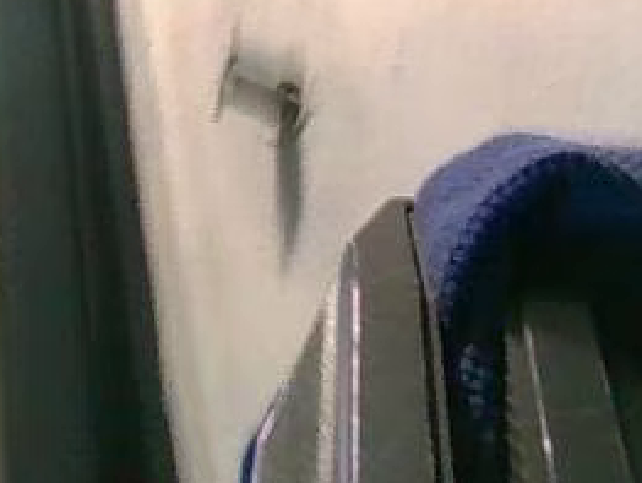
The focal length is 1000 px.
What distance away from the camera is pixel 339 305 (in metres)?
0.084

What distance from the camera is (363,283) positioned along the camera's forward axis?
8.5cm

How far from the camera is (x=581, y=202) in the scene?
0.282ft

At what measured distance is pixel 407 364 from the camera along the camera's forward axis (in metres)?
0.078

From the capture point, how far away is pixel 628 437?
0.247 ft

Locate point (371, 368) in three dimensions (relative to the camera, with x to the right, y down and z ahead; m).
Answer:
(0.004, 0.009, 0.077)

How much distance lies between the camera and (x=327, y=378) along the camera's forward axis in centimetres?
8.0

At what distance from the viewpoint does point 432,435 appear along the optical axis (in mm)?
73

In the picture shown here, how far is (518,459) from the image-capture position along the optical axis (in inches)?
2.92

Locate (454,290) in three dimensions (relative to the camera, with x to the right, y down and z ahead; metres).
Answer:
(0.011, 0.004, 0.081)

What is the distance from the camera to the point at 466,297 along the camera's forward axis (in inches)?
3.19
